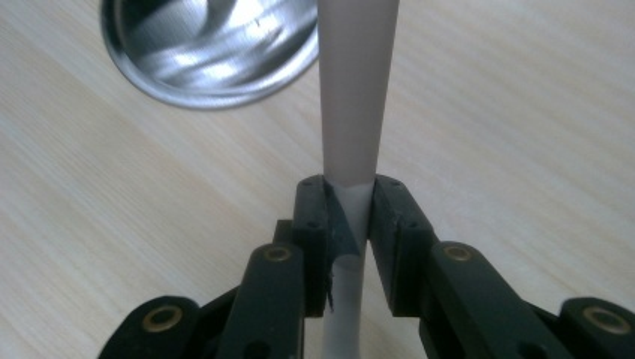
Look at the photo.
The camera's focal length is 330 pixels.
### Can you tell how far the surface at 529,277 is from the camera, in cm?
16.3 centimetres

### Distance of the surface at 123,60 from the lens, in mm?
195 millimetres

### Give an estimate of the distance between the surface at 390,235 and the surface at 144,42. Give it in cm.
19.4 centimetres

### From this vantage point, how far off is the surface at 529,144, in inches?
6.9 inches

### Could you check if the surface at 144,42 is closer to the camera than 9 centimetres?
No

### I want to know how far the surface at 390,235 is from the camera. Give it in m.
0.078 metres

